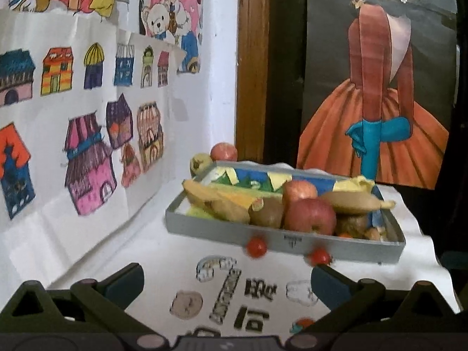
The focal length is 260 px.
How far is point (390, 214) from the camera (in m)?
0.374
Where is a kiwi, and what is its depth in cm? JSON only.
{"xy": [265, 211], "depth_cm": 36.5}
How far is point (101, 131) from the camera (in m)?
0.275
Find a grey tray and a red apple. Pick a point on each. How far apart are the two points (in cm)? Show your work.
Grey tray: pixel (296, 243), depth ≈ 33.3 cm
Red apple: pixel (308, 214), depth ≈ 32.6 cm
Gap across the image ≈ 4.1 cm
Depth gap = 33.3 - 32.6 = 0.7 cm
Distance = √(gap across the image² + depth gap²) = √(4.1² + 0.7²) = 4.2 cm
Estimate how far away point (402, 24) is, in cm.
57.4
